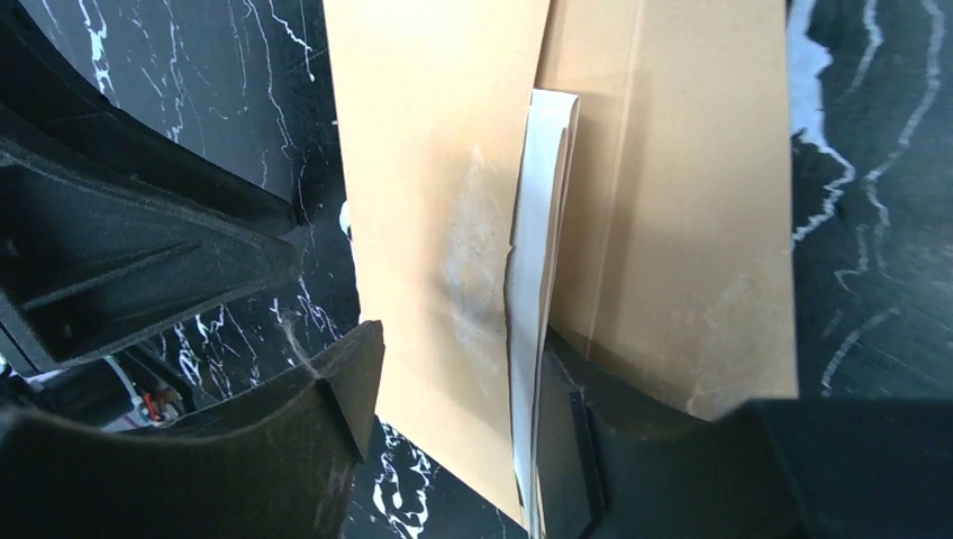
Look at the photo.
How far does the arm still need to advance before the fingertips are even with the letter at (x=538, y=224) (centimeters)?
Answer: 1.8cm
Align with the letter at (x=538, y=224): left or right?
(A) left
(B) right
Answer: B
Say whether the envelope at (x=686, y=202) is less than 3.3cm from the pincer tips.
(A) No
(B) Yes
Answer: A
